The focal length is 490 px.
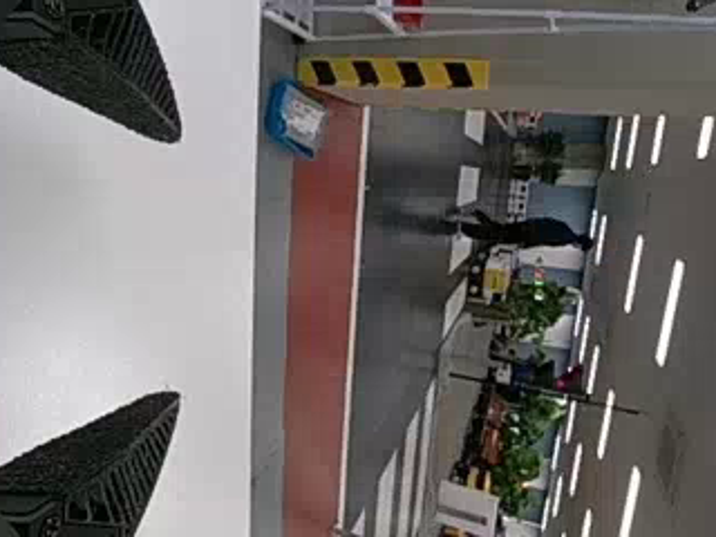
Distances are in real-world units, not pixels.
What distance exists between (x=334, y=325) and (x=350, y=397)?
74.3 centimetres

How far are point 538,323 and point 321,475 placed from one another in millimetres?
6572

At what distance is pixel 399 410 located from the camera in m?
4.829

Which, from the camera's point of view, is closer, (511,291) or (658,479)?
(658,479)

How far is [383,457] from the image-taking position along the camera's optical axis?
14.739ft

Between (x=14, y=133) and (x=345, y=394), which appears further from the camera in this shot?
(x=345, y=394)

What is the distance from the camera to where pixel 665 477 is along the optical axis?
4927mm

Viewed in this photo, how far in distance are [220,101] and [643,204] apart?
882.4cm

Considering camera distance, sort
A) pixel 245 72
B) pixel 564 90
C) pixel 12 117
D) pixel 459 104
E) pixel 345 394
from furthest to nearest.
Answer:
pixel 345 394
pixel 459 104
pixel 564 90
pixel 245 72
pixel 12 117

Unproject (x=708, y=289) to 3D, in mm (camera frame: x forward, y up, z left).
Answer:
(4528, -205, -3386)

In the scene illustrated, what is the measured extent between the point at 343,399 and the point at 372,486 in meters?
1.474

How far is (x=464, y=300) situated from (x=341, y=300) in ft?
19.077

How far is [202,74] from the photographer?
13.23 inches

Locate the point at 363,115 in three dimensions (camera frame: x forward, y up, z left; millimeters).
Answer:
(2905, 921, -38)

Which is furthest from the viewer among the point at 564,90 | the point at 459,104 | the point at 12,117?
the point at 459,104

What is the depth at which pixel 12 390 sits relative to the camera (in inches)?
9.63

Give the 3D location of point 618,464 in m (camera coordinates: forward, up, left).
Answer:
(6.881, -2.851, -3.799)

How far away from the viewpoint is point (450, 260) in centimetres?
651.3

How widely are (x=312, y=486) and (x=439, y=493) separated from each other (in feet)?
15.891

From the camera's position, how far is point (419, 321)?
5.195 meters

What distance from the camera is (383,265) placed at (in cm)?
374.1

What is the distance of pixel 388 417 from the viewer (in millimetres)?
4488

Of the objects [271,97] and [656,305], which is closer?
[271,97]
